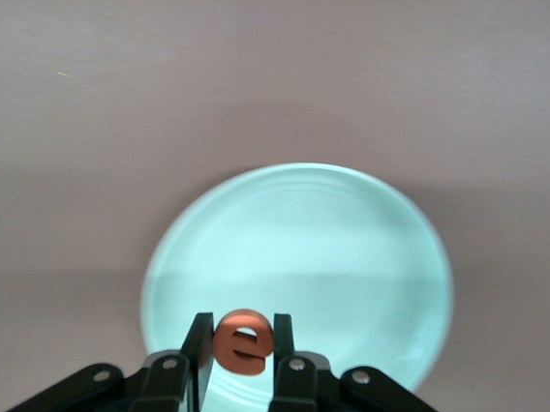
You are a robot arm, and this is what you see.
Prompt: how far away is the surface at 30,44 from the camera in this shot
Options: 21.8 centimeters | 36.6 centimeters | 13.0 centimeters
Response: 21.8 centimeters

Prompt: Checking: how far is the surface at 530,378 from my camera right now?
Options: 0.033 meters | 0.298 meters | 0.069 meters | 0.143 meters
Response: 0.298 meters

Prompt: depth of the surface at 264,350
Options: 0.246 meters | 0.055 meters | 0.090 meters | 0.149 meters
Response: 0.149 meters

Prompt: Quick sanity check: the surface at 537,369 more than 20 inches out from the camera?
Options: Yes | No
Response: No

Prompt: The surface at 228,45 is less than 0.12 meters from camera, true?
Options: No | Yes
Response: No

